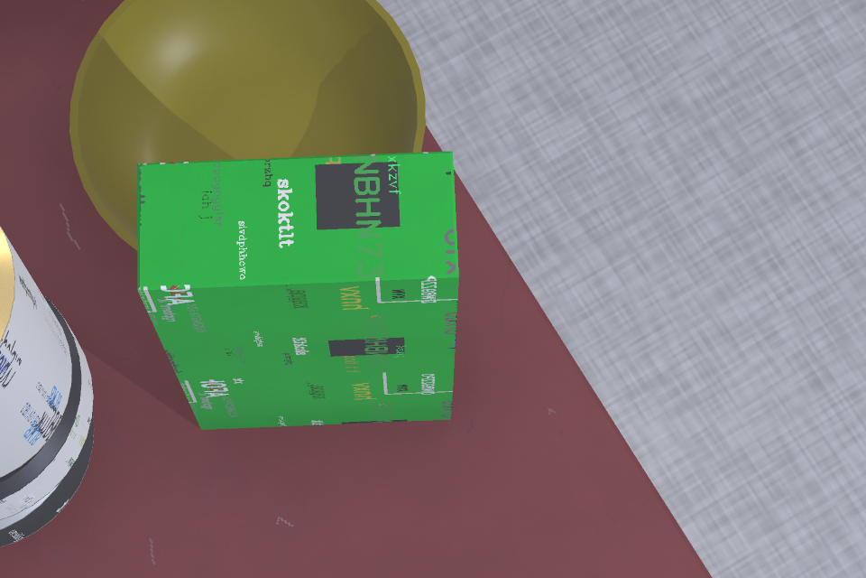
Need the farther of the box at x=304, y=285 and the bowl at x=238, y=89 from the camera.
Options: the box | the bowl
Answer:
the bowl
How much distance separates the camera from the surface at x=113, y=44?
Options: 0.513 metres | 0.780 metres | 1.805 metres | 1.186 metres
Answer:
0.780 metres
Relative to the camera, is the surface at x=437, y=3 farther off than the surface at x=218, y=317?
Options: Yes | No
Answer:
Yes
